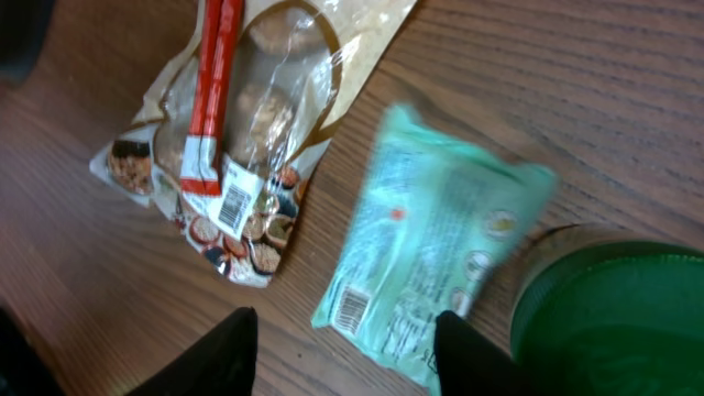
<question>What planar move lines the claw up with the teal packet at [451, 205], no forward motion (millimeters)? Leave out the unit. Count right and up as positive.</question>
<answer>[+46, +1]</answer>
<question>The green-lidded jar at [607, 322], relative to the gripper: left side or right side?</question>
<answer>right</answer>
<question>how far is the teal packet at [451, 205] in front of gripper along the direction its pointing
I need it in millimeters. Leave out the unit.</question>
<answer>72</answer>
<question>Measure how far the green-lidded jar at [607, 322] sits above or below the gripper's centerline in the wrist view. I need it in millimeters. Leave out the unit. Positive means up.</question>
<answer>+11</answer>
